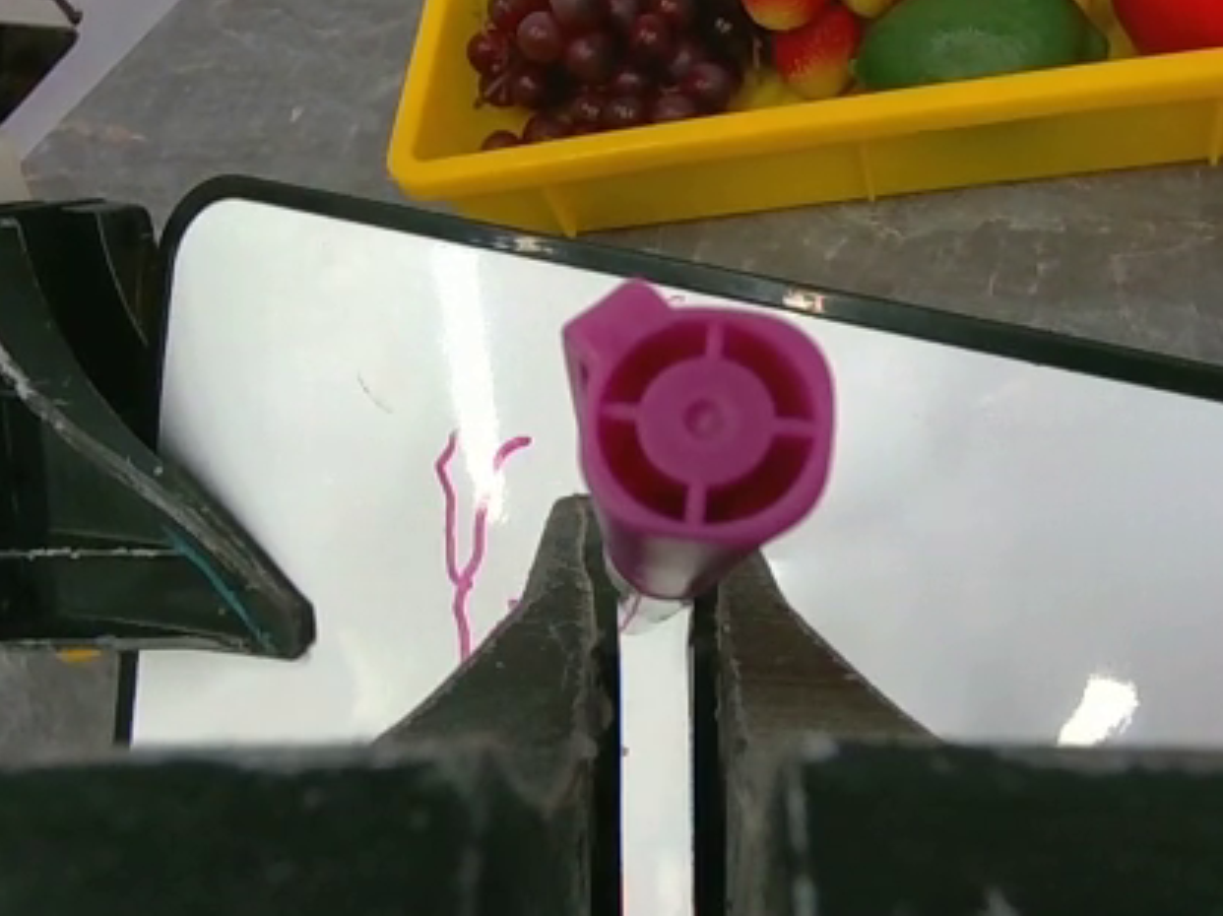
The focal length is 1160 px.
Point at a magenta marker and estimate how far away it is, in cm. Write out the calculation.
Pixel: (704, 403)
Opposite edges: (581, 452), (833, 419)
Apparent size = √((833 − 581)² + (452 − 419)²) = 254 px
Actual size ≈ 1.5 cm
Distance from the camera = focal length × actual size / apparent size = 1160 × 1.5 / 254 = 6.9 cm
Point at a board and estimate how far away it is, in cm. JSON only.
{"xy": [1079, 545], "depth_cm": 19.5}
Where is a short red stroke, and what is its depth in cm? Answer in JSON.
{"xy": [462, 574], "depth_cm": 25.5}
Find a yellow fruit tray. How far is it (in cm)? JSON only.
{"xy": [1132, 110], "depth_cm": 39.9}
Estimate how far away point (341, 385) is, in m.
0.266
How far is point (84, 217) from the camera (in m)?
0.291
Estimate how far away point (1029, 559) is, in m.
0.200
